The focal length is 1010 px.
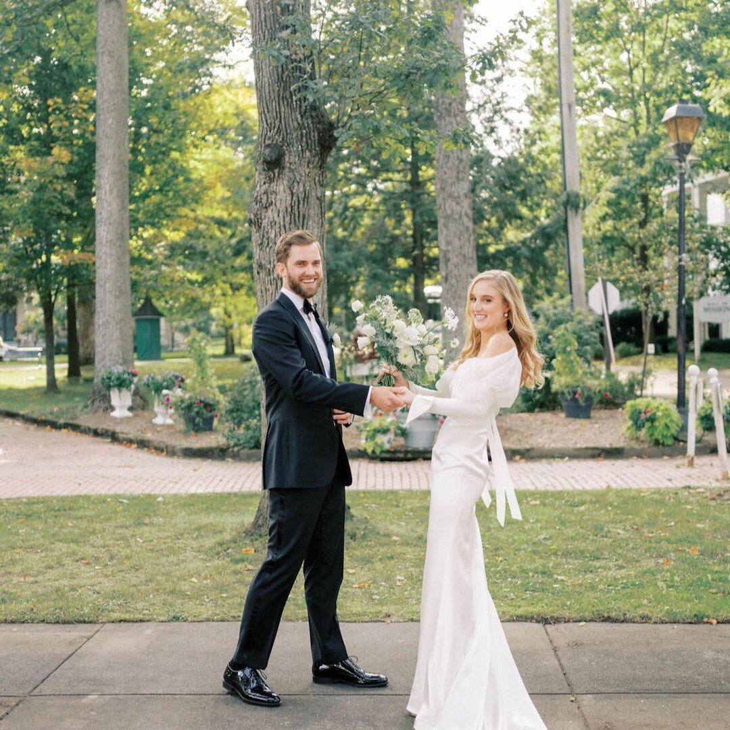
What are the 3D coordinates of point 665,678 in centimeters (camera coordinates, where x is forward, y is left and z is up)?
(493, -147, -154)

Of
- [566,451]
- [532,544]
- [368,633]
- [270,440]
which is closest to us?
[270,440]

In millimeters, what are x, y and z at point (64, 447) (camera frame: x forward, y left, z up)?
(15820, 4726, -1302)

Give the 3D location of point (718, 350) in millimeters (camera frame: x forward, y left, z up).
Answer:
(35875, -12621, 518)

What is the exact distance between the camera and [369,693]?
4.86m

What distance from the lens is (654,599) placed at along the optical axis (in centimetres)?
642

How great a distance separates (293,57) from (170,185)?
19614 millimetres

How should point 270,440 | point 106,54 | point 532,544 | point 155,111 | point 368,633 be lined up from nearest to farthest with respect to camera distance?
point 270,440, point 368,633, point 532,544, point 106,54, point 155,111

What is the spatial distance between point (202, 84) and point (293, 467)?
74.0ft

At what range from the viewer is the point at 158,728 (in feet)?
14.5

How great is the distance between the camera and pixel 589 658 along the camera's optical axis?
17.3 ft

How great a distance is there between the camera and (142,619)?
20.2 feet

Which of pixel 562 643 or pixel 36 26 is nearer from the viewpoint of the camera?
pixel 562 643

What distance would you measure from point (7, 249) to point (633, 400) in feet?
53.5

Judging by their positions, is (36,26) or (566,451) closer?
(566,451)

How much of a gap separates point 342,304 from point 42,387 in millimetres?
9418

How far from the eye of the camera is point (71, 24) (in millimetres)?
23250

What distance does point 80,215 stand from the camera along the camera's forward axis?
2494 cm

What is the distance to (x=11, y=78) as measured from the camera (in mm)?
20531

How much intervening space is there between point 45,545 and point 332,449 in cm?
451

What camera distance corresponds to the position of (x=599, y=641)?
556 centimetres

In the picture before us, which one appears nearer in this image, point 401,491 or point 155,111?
point 401,491

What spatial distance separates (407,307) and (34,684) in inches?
709
